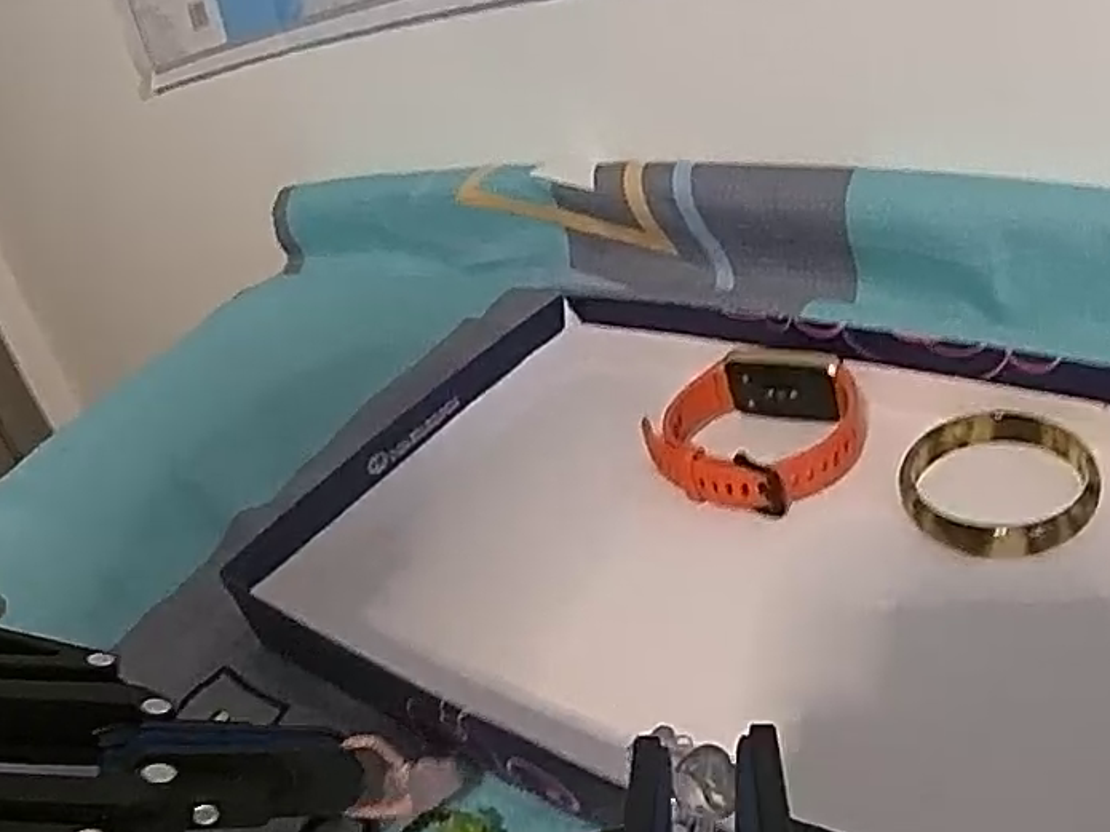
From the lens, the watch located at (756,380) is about 33.9 cm away.
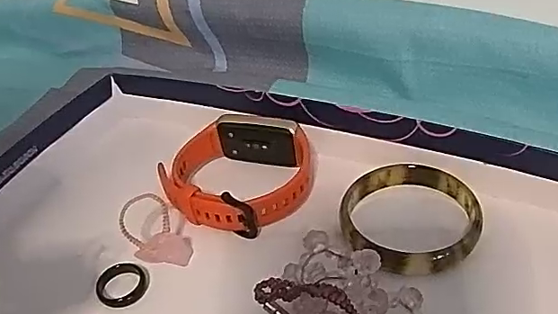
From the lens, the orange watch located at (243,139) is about 27.1 cm away.
